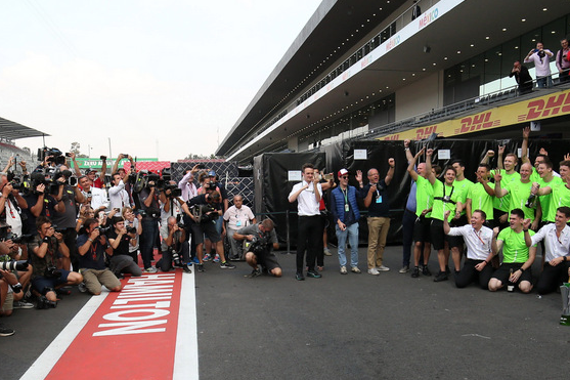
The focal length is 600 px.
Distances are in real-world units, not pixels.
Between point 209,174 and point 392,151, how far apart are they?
4320 mm

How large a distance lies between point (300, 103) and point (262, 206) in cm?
3671

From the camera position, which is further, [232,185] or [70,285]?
[232,185]

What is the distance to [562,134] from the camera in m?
22.0

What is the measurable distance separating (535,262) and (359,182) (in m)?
3.65

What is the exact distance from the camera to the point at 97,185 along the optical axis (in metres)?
12.7

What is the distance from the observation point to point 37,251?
8.43m

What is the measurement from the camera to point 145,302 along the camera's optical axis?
8.38 metres

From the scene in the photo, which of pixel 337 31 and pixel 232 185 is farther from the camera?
pixel 337 31

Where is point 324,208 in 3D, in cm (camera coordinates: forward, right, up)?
(1122, 77, -38)

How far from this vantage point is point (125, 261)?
10.6 metres

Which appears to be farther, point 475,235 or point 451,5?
point 451,5

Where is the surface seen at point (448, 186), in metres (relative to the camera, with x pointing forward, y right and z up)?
(10.23, 2.84, 0.03)

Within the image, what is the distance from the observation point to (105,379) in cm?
501

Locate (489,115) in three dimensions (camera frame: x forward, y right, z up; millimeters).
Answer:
(21769, 7481, 2647)

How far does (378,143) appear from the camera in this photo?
14.2m

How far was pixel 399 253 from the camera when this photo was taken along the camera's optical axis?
44.8ft

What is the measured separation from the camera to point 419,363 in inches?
203

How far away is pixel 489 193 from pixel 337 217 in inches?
111

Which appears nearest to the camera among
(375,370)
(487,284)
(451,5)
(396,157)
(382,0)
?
(375,370)

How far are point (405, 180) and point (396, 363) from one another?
942 cm

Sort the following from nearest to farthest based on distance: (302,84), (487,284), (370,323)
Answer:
(370,323) < (487,284) < (302,84)

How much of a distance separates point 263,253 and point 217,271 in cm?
136
